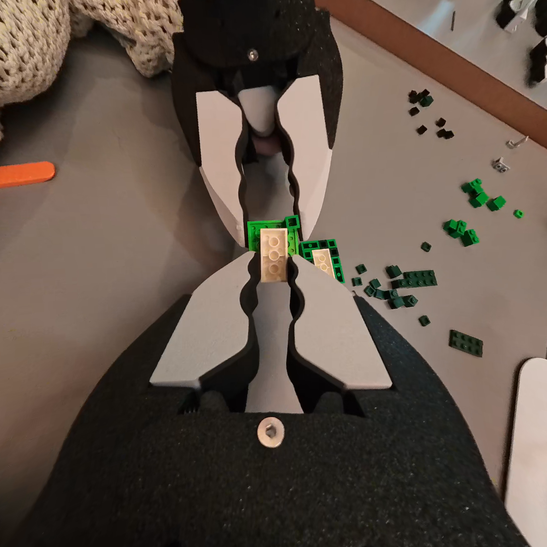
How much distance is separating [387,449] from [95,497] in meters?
0.055

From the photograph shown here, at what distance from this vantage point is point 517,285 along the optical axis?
0.248m

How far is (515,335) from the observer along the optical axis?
232 millimetres

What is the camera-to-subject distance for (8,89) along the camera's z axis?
147 millimetres

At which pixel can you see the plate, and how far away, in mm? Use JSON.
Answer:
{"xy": [253, 234], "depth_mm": 148}

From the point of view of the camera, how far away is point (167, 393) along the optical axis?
0.060m

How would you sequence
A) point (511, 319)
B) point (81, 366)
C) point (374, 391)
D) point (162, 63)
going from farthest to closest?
point (511, 319) → point (162, 63) → point (81, 366) → point (374, 391)

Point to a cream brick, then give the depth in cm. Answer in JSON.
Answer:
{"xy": [273, 260], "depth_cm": 13.7}

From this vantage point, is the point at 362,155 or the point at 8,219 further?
the point at 362,155

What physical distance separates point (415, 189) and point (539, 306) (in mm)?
181

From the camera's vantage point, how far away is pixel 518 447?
199 millimetres

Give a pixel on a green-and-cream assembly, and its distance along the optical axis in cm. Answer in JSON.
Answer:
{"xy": [322, 257], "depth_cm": 19.9}

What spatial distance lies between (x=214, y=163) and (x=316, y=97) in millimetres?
70

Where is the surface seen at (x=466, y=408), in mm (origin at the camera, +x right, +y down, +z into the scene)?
(172, 120, 204)

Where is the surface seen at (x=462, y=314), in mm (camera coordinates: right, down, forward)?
(187, 41, 227)

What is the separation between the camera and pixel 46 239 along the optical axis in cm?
17.8

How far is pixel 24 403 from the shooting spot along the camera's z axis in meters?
0.152

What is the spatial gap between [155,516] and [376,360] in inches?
2.40

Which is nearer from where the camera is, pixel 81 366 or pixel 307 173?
pixel 307 173

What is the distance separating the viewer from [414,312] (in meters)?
0.219
